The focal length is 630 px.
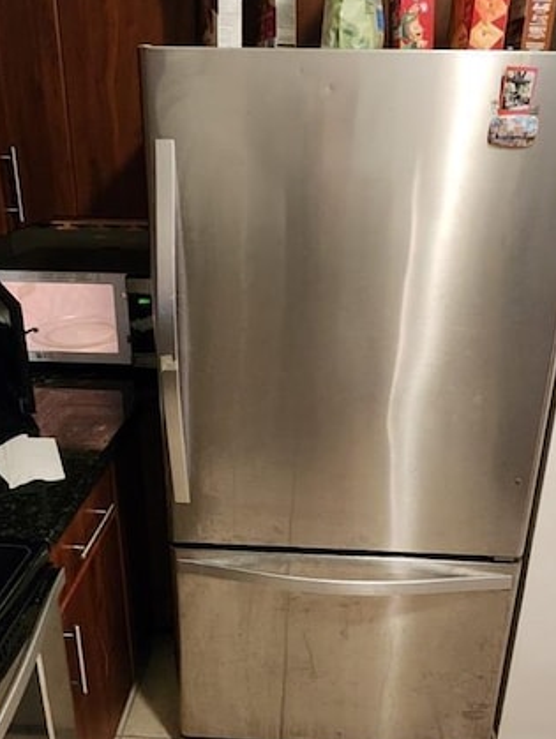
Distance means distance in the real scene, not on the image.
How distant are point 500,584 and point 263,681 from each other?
2.07 feet

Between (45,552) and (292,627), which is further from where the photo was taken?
(292,627)

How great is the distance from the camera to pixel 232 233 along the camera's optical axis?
3.91 ft

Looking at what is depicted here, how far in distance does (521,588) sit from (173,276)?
1074 millimetres

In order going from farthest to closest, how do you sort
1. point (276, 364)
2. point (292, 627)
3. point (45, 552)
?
point (292, 627)
point (276, 364)
point (45, 552)

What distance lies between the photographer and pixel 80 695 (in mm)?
1357

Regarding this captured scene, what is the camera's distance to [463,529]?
1.40m

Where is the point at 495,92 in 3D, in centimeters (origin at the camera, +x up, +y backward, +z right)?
(49, -107, 38)

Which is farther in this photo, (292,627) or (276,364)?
(292,627)

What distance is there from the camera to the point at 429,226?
3.81 ft

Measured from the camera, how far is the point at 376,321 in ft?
4.05

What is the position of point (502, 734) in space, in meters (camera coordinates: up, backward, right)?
(-0.93, -1.64, 0.58)

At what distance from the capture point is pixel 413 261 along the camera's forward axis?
3.90 feet

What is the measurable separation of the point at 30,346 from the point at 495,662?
1443mm

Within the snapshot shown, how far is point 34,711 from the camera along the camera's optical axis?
1068mm

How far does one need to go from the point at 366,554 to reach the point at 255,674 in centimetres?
44

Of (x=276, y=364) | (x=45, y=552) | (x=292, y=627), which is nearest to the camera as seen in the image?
(x=45, y=552)

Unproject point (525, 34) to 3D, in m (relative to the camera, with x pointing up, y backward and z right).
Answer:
(0.63, -1.14, 0.46)

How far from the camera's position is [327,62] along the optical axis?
1.07 m

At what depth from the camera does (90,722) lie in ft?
4.72

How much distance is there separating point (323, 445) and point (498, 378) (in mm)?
385

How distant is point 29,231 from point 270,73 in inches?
50.2
